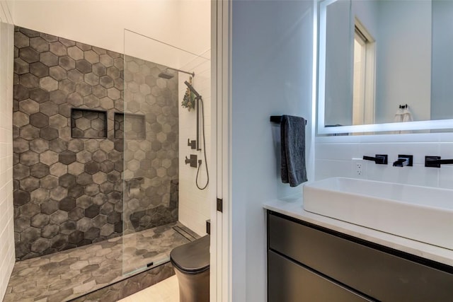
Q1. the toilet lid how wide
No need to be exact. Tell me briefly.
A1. Measured across, the toilet lid comes to 0.4 metres.

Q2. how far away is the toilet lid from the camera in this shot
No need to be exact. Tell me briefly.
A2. The toilet lid is at a depth of 2.2 metres.

